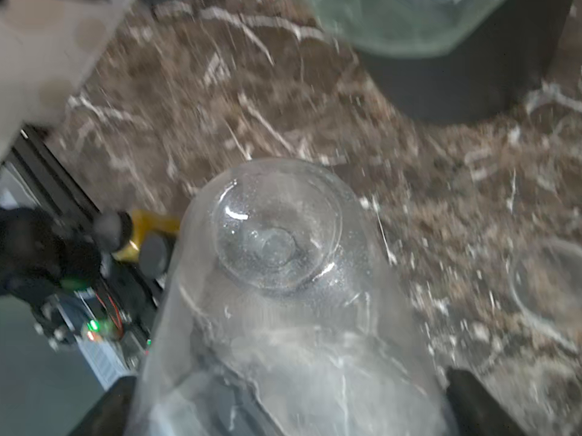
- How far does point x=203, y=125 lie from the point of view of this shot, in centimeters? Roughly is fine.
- 52 cm.
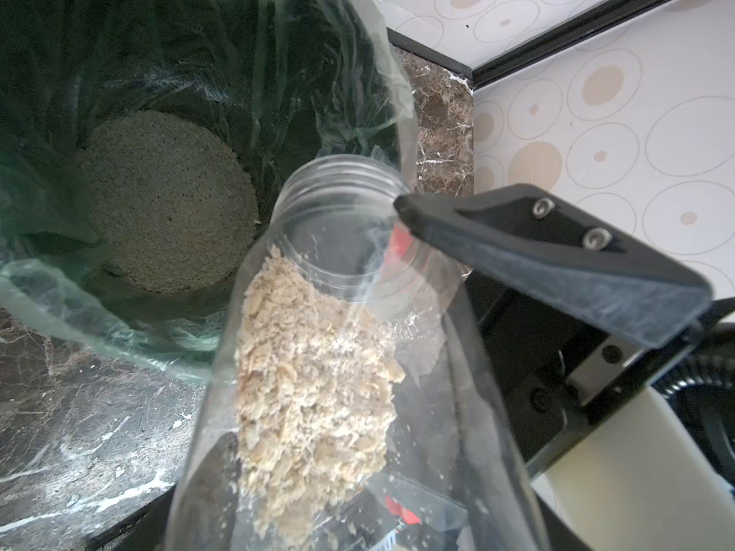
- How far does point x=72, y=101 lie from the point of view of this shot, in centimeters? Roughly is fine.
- 18 cm.
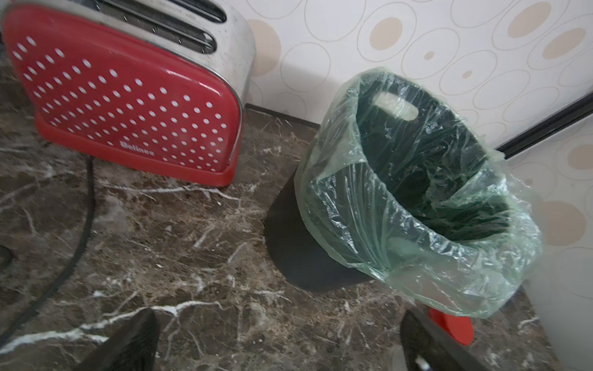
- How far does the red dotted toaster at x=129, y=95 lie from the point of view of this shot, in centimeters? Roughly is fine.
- 25 cm.
